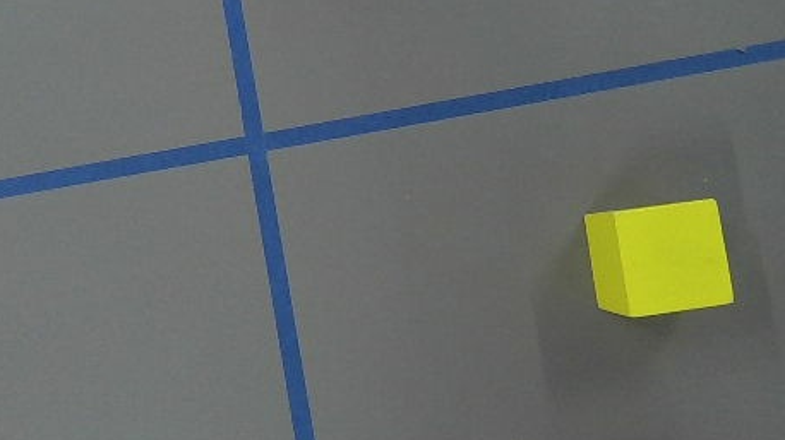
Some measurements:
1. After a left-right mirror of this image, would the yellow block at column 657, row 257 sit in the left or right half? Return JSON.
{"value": "left"}
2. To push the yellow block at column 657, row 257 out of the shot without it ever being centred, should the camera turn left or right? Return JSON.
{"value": "left"}
